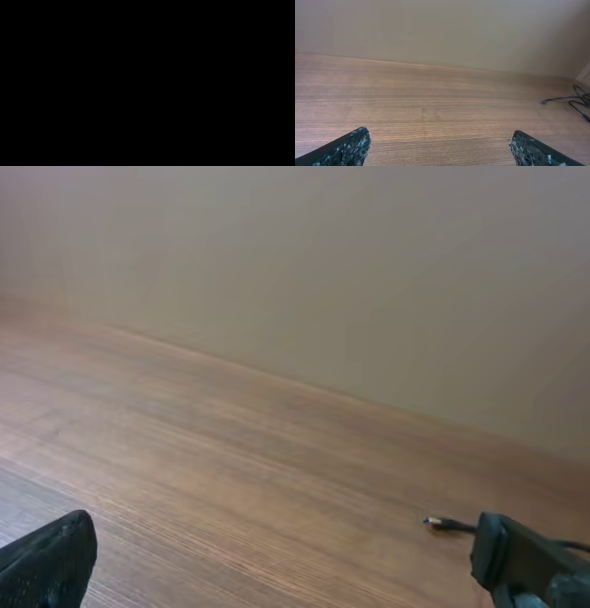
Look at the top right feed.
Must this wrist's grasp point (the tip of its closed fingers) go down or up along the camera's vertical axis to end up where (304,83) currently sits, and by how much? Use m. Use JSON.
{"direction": "up", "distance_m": 0.036}

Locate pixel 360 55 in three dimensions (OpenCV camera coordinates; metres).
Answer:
(-0.311, -0.104, 0.562)

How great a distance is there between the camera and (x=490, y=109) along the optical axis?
443 millimetres

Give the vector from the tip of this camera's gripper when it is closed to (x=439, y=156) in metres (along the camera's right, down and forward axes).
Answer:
(-0.005, 0.103, 0.182)

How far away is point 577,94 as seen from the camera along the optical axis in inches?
26.76

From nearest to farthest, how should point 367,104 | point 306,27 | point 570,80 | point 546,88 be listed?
1. point 367,104
2. point 306,27
3. point 546,88
4. point 570,80

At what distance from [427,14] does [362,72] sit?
300mm

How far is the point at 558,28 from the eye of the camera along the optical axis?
68.5 cm

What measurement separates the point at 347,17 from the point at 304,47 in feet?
0.602

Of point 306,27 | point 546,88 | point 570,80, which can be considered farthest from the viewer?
point 570,80

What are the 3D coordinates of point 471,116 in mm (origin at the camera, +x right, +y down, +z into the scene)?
(74, 88, 396)

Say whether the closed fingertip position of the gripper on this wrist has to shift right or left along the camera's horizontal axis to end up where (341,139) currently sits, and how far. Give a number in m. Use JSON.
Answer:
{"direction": "left", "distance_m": 0.049}

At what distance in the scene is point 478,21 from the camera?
0.592 meters

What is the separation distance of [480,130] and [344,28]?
21.24 inches

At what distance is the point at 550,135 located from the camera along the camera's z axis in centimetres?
39.4

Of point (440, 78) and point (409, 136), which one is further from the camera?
point (440, 78)

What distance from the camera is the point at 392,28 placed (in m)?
0.537

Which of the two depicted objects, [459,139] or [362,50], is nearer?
[459,139]

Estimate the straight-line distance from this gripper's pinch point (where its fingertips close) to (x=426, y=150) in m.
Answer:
0.212

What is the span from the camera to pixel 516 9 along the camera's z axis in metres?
0.596

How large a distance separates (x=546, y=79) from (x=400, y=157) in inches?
32.48

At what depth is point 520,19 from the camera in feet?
2.047

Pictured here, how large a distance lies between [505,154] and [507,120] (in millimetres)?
121

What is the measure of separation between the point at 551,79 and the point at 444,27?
0.647 metres

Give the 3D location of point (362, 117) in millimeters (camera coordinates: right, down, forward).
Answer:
(-175, 74, 321)

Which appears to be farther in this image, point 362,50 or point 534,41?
point 534,41

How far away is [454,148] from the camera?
302mm
